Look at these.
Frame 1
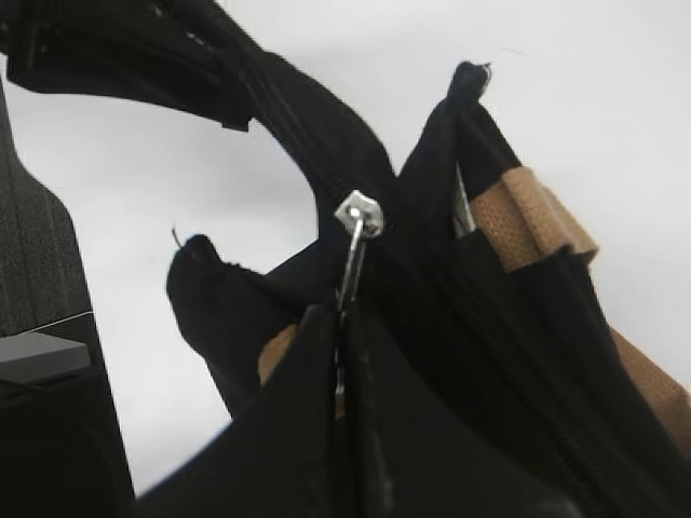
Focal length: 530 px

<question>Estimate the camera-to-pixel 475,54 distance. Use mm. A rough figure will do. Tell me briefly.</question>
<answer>Looks like 365 mm.</answer>
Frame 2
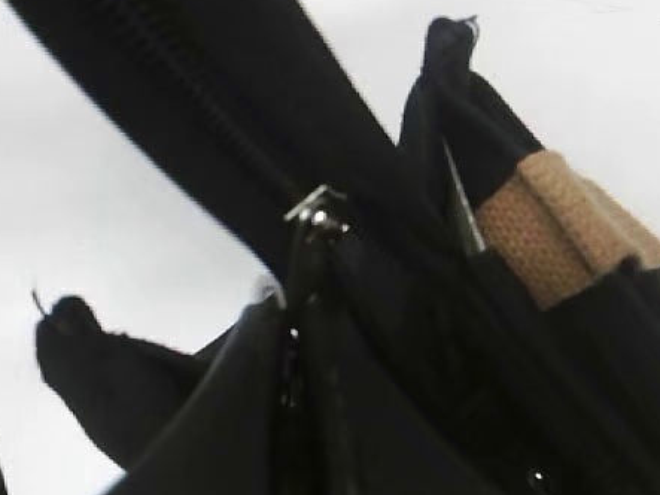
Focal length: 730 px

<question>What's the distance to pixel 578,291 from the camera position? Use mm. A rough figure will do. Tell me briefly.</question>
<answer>It's roughly 159 mm from the lens.</answer>
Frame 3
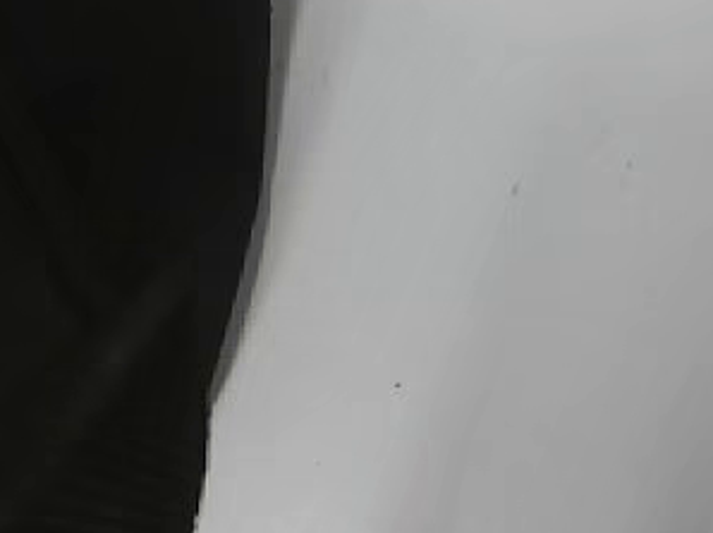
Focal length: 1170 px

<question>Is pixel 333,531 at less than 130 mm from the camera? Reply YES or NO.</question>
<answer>NO.</answer>
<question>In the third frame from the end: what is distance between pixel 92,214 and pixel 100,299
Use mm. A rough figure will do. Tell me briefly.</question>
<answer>The distance is about 58 mm.</answer>
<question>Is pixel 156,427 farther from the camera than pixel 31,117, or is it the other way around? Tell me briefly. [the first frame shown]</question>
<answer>Pixel 31,117 is the farther one.</answer>
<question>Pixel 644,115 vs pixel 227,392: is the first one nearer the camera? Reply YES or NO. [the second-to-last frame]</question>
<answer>NO.</answer>
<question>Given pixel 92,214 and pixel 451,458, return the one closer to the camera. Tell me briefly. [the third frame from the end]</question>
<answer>The nearer one is pixel 451,458.</answer>
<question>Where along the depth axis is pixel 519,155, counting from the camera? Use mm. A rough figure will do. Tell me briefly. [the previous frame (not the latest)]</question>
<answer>Roughly 160 mm.</answer>
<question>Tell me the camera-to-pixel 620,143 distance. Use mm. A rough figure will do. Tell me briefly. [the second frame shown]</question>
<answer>333 mm from the camera.</answer>
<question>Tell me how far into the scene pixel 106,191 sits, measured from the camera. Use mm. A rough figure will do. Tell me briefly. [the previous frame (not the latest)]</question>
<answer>I'd estimate 352 mm.</answer>
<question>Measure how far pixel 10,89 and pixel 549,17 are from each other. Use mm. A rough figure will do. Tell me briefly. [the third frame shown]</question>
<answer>My estimate is 197 mm.</answer>
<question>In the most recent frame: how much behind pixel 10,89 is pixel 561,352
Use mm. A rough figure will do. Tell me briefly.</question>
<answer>It's 121 mm deeper.</answer>
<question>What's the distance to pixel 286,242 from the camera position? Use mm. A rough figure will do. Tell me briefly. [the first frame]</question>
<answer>342 mm or so.</answer>
